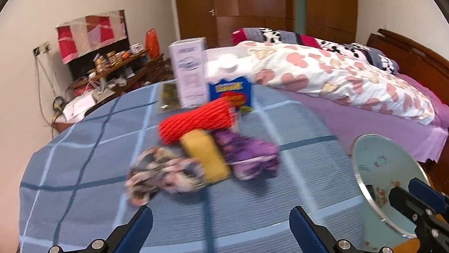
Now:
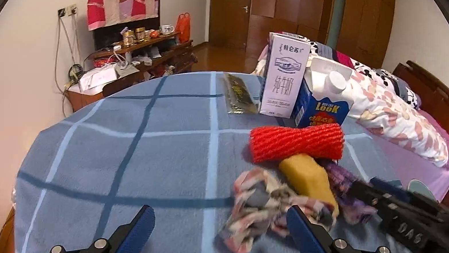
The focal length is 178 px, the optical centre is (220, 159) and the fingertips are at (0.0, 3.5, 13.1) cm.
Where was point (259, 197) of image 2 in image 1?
[143, 163]
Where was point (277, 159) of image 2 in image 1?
[178, 138]
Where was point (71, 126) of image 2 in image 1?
[53, 146]
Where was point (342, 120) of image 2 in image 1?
[250, 93]
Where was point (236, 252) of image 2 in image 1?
[131, 203]
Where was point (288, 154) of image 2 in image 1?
[184, 132]
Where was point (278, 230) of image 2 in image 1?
[165, 187]
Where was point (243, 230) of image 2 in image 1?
[132, 186]
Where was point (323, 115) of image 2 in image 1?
[229, 94]
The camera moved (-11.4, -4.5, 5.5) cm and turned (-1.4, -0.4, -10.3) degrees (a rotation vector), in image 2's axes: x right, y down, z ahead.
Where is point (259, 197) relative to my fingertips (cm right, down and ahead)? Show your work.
Same point in image 1: (143, 163)
Lens distortion: small
With the camera's turn undone = (143, 163) rotated by (1.4, 0.4, 10.3) degrees = (145, 145)
Disparity in x = 145 − 259 = -114 px
Pixels from centre = 145 − 220 = -75 px
Depth = (focal length × move right − pixels from centre × move ahead) / disparity = (178 × (-11.4) − (-75) × 5.5) / (-114) = (-2029.2 − (-412.5)) / (-114) = -1616.7 / (-114) = 14.2 cm
Right of the camera = (x − centre x) × depth / focal length = (259 − 220) × 14.2 / 178 = 3.1 cm
Down from the camera = (y − centre y) × depth / focal length = (197 − 159) × 14.2 / 178 = 3.0 cm
Offset = (right, down, depth) − fingertips = (3.1, 3.0, 14.2) − (0.0, 3.5, 13.1) = (3.1, -0.5, 1.1) cm
Between the fingers? maybe
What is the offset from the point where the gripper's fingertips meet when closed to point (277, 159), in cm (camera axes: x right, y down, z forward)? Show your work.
Same point in image 1: (178, 138)
Lens distortion: small
With the camera's turn undone = (178, 138) rotated by (1.4, 0.4, 10.3) degrees = (184, 127)
Disparity in x = 184 − 277 = -93 px
Pixels from centre = 184 − 220 = -36 px
Depth = (focal length × move right − pixels from centre × move ahead) / disparity = (178 × (-11.4) − (-36) × 5.5) / (-93) = (-2029.2 − (-198)) / (-93) = -1831.2 / (-93) = 19.7 cm
Right of the camera ≈ 6.5 cm
Down from the camera ≈ 0.0 cm
Offset = (right, down, depth) − fingertips = (6.5, 0.0, 19.7) − (0.0, 3.5, 13.1) = (6.5, -3.5, 6.6) cm
Between the fingers? no
